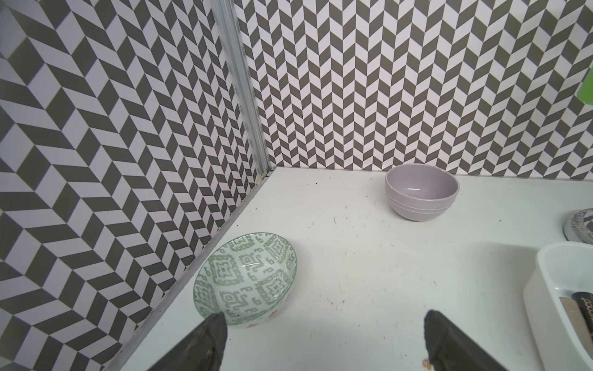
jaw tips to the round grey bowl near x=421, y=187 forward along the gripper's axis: 32.2 centimetres
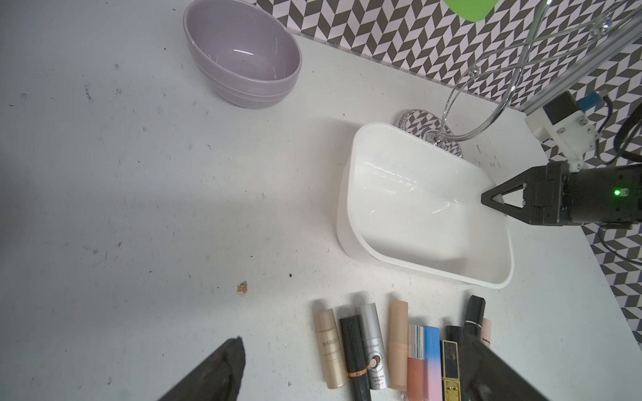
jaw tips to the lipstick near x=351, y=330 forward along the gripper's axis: 9.8 centimetres
